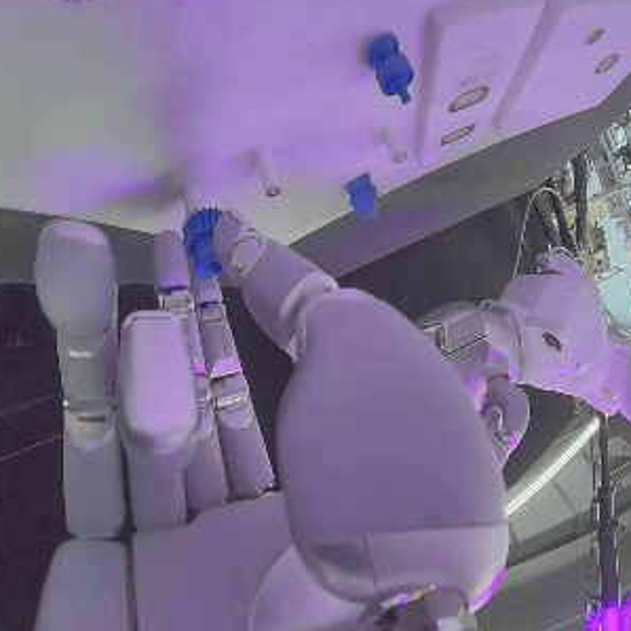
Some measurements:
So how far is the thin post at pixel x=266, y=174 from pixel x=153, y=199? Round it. 6 centimetres.
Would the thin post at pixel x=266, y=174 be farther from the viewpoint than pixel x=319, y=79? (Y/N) Y.
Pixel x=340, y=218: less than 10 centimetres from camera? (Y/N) N.
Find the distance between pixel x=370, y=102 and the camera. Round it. 12 centimetres.
